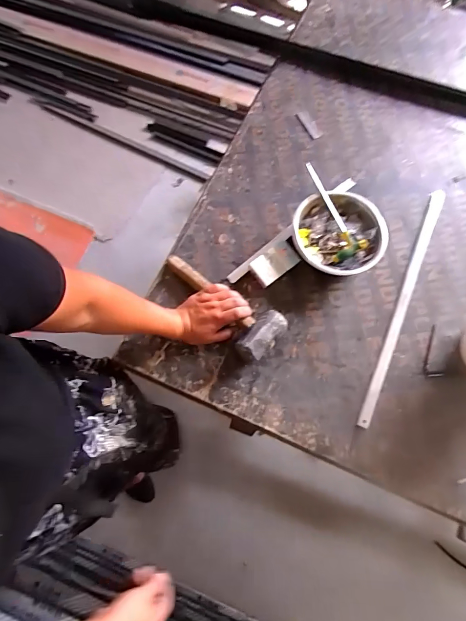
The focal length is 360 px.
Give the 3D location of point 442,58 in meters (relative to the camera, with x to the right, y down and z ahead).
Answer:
(0.534, -0.642, 0.927)

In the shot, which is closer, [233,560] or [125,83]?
[233,560]

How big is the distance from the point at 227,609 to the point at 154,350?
1.024 m

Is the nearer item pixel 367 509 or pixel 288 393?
pixel 288 393

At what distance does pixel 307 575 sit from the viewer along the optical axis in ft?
4.162

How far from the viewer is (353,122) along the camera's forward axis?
2.819ft

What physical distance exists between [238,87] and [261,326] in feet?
5.424

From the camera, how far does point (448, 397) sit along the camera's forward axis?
26.46 inches

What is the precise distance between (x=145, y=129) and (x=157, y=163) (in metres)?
0.211

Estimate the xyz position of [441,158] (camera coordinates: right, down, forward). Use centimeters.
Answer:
(47.3, -34.4, 82.4)

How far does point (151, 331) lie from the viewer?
597 mm

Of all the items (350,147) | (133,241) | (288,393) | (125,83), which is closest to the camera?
(288,393)

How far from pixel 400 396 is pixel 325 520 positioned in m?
0.882

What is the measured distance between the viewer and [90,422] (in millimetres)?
558

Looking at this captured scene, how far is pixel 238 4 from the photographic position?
79.87 inches

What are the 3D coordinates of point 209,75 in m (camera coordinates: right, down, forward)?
(-0.122, -1.212, 1.873)

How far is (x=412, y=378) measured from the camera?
0.680 m

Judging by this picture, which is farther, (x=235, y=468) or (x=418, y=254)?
(x=235, y=468)

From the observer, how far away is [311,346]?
0.691 metres

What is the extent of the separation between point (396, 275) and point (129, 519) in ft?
3.857

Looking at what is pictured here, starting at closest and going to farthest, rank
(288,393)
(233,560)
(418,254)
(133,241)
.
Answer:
(288,393)
(418,254)
(233,560)
(133,241)

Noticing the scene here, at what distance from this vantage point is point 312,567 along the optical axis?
1275 millimetres

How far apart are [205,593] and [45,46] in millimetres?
2578
